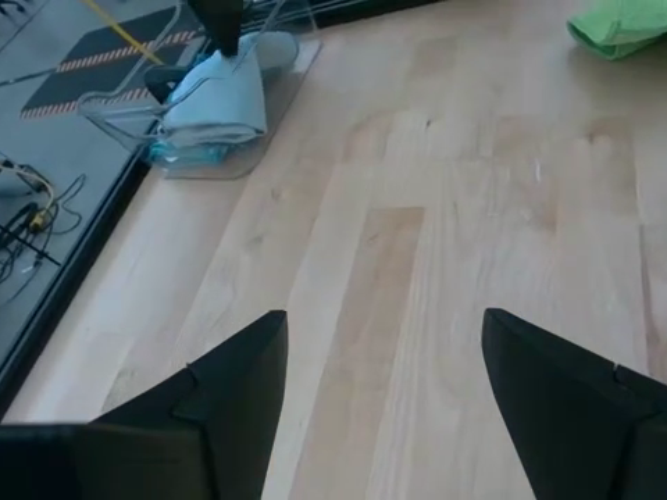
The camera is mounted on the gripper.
Input: Report the depth value at pixel [550, 399].
(A) 3.7cm
(B) 7.6cm
Output: (B) 7.6cm
Input: Please report the distance between the lens and pixel [627, 153].
(A) 58.7cm
(B) 30.2cm
Output: (B) 30.2cm
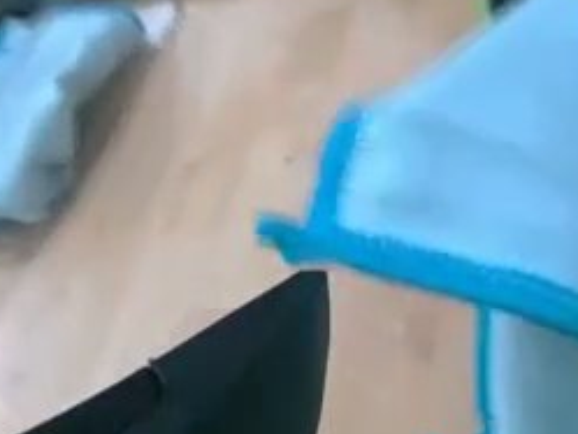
Input: Report the depth value at pixel [574, 254].
(A) 34.9cm
(B) 5.3cm
(C) 9.9cm
(D) 18.6cm
Output: (C) 9.9cm
Input: Please report the distance between the lens and pixel [184, 372].
(A) 7.7cm
(B) 15.1cm
Output: (A) 7.7cm
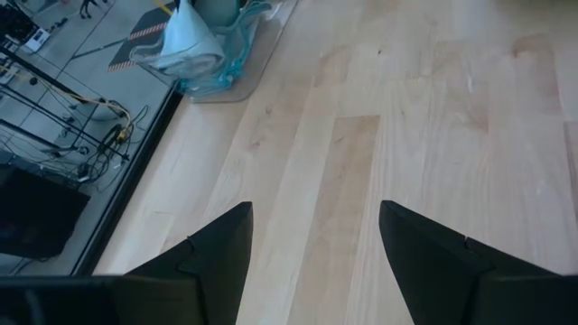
Input: Report the depth value at pixel [564, 45].
(A) 50.0cm
(B) 24.7cm
Output: (B) 24.7cm
Input: Please report the distance between the lens and pixel [373, 239].
(A) 24.3cm
(B) 5.6cm
(C) 50.5cm
(D) 11.7cm
Output: (A) 24.3cm
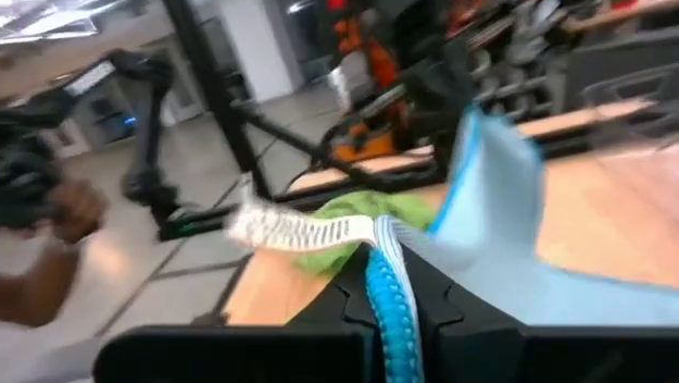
Input: Report the depth value at pixel [241, 23].
(A) 517.0cm
(B) 813.5cm
Output: (A) 517.0cm
Input: Please report the distance between the lens and pixel [114, 127].
(A) 471.4cm
(B) 241.3cm
(C) 921.2cm
Output: (A) 471.4cm
